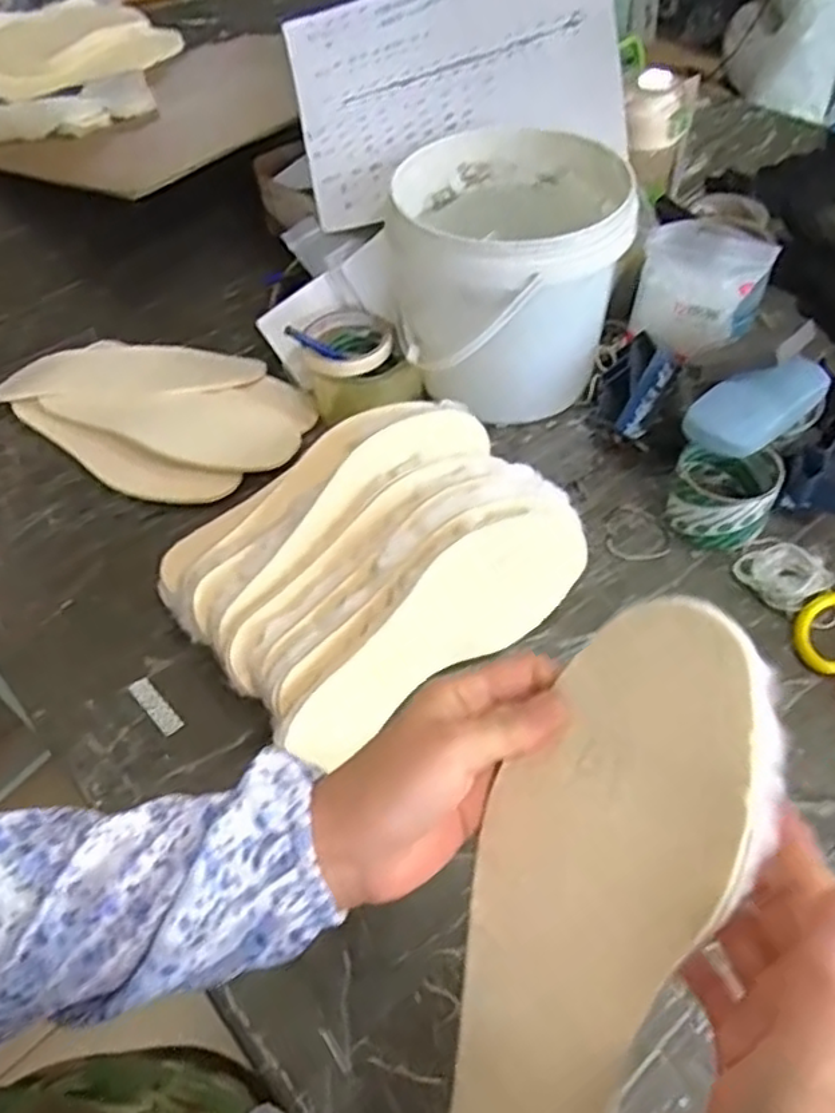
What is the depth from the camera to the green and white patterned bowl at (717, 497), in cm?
66.3
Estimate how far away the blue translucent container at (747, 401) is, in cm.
66.1
